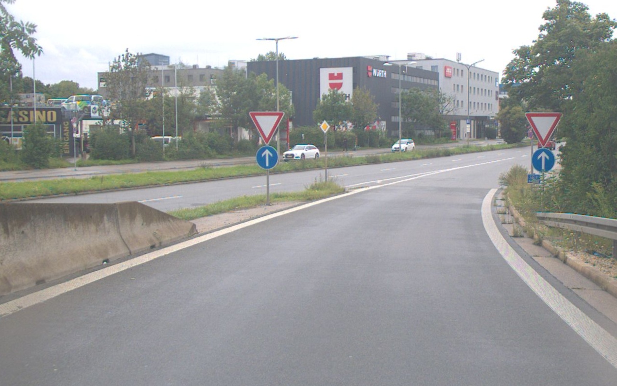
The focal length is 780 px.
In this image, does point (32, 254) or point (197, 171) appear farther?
point (197, 171)

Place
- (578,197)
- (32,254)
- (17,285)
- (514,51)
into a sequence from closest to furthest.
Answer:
(17,285) < (32,254) < (578,197) < (514,51)

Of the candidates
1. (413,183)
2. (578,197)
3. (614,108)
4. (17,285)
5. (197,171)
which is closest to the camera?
(17,285)

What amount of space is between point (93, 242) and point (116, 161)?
5284 cm

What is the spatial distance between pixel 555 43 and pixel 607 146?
468cm

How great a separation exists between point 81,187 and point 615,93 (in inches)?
912

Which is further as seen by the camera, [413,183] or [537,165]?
[413,183]

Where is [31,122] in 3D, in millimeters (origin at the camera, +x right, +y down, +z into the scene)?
(-21642, -5311, 63266)

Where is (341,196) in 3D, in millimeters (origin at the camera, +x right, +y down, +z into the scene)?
(1294, 107, 30633)

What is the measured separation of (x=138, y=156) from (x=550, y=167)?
46664 mm

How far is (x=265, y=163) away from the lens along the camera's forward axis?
2627 cm

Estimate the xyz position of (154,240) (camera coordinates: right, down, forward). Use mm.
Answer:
(-2623, 774, 13723)

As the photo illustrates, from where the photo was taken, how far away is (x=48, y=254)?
10198mm

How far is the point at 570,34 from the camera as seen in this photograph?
23.2 m

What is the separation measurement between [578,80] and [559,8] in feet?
9.82

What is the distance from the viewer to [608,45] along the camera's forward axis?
20.5 m

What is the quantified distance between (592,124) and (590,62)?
1814 mm

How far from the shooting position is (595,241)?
1485 cm

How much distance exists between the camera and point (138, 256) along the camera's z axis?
12.6m

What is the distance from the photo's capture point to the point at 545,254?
1367 cm

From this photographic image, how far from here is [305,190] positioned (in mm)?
29419

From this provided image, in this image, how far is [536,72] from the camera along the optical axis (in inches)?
977
